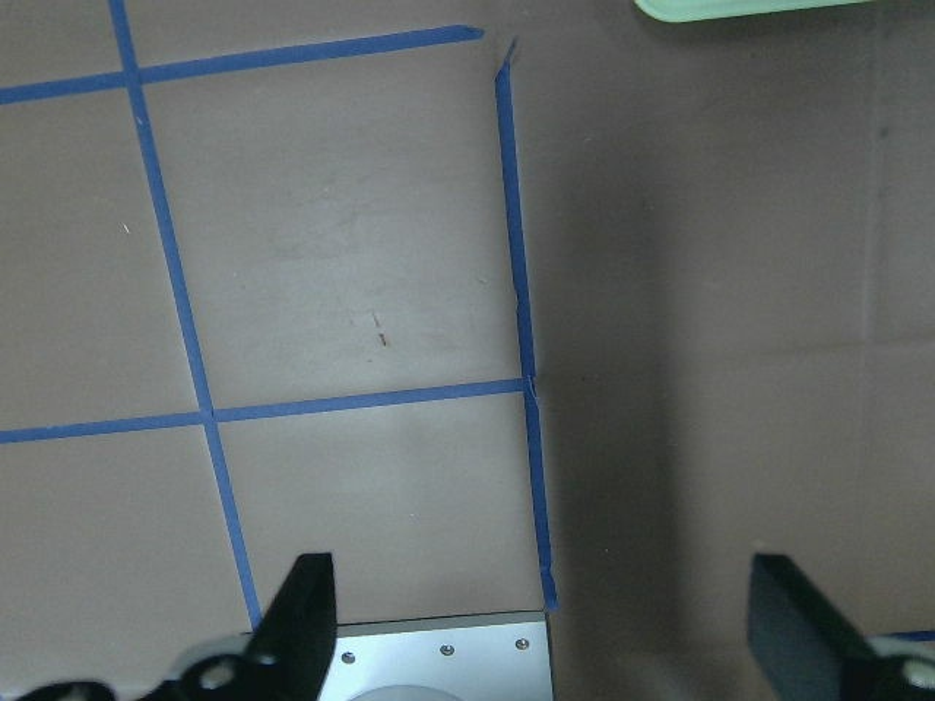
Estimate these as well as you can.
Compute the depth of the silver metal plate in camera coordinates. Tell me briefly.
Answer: The camera is 55.2 centimetres from the silver metal plate.
